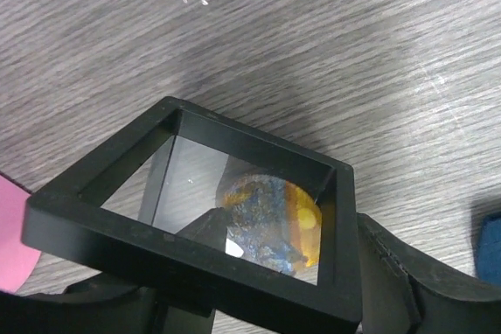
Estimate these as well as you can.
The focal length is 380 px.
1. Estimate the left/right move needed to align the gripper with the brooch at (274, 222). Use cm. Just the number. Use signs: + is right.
-0.3
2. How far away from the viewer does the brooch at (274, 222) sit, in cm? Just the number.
13.4
